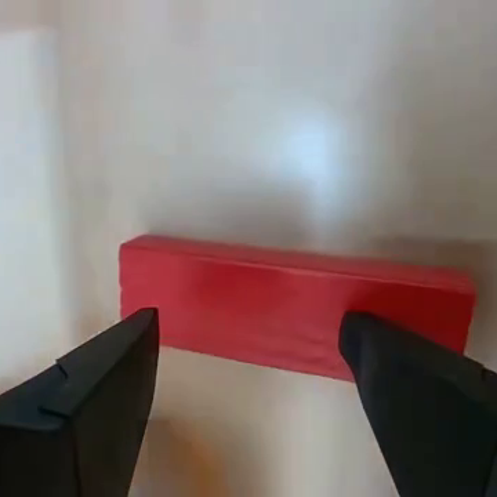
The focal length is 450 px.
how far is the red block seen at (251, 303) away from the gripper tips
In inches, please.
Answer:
roughly 0.4 in
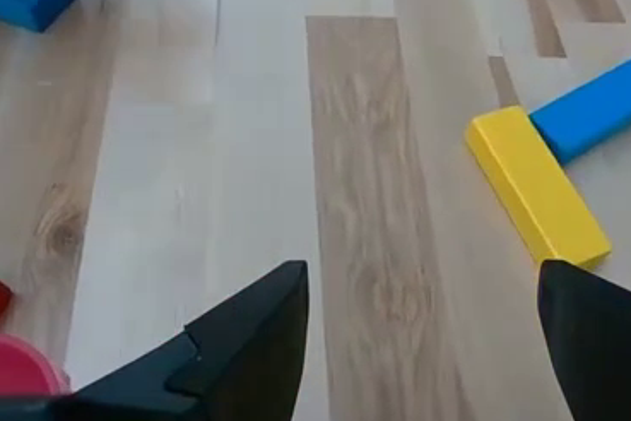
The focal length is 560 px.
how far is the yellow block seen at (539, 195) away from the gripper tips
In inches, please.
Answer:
roughly 5.0 in
